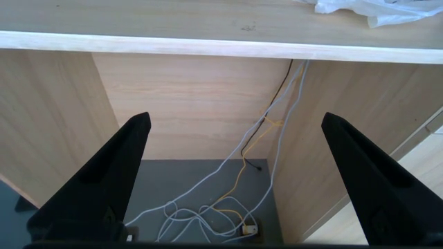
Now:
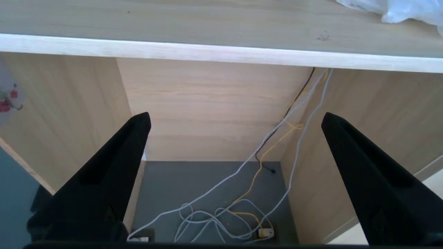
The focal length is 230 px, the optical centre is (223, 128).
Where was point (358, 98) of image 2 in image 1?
[330, 93]
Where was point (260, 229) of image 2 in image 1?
[244, 226]
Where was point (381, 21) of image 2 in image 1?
[314, 12]
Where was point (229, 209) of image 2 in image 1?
[213, 206]
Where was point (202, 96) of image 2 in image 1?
[182, 94]
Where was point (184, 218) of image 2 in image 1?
[168, 216]
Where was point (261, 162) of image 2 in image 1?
[245, 159]
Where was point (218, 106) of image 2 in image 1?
[199, 104]
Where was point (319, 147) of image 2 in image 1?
[298, 143]
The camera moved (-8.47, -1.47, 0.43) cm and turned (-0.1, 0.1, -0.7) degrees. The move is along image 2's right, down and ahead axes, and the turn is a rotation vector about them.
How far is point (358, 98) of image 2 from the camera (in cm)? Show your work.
Match in image 1: (330, 93)
Lens distortion: small
Corrected for the turn = (330, 93) rotated by (0.1, -0.1, 0.7) degrees = (330, 94)
Shift in x = 330 - 358 = -28 px
Pixels from centre = 330 - 223 = 107 px
Depth = (focal length * move right - pixels from centre * move ahead) / shift = (230 * (-8.47) - 107 * 0.43) / (-28) = (-1948.1 - 46.01) / (-28) = -1994.11 / (-28) = 71.2 cm
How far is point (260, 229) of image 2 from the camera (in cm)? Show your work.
Match in image 1: (244, 226)
Lens distortion: small
Corrected for the turn = (244, 226) rotated by (0.1, -0.1, 0.7) degrees = (242, 226)
Shift in x = 242 - 260 = -18 px
Pixels from centre = 242 - 223 = 19 px
Depth = (focal length * move right - pixels from centre * move ahead) / shift = (230 * (-8.47) - 19 * 0.43) / (-18) = (-1948.1 - 8.17) / (-18) = -1956.27 / (-18) = 108.7 cm
